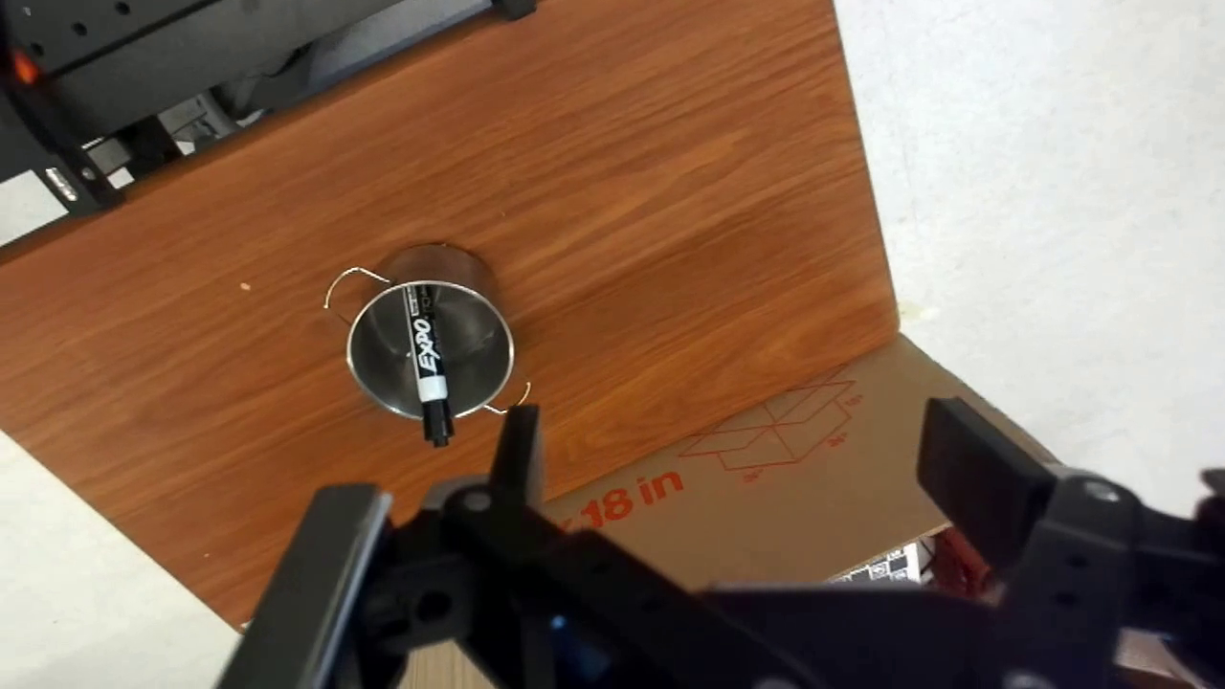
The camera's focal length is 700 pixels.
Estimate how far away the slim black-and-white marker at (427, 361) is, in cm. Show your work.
Physical span ~ 9.6 cm
Opposite edges: (415, 285), (441, 446)
Span in the image = sqrt((441 - 415)**2 + (446 - 285)**2) = 163 px
Depth = focal length * physical span / span in the image = 700 * 9.6 / 163 = 41.2 cm
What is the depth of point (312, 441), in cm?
49.2
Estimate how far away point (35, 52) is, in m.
0.357
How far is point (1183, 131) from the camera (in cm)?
130.0
